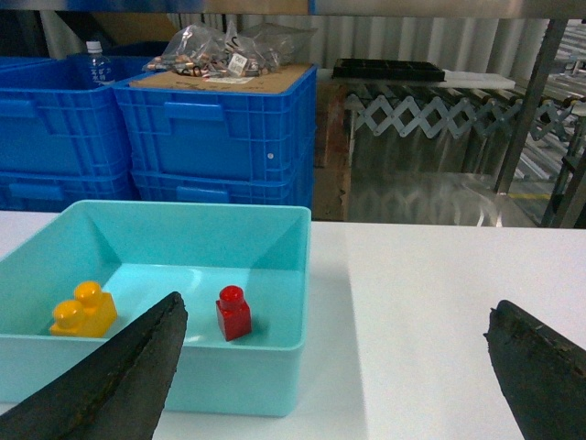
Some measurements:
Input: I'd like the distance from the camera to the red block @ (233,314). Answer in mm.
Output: About 392 mm.
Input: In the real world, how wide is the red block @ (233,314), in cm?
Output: About 3.4 cm.
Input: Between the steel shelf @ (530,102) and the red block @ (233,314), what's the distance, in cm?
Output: About 122.0 cm.
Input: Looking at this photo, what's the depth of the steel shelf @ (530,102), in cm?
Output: About 116.1 cm.
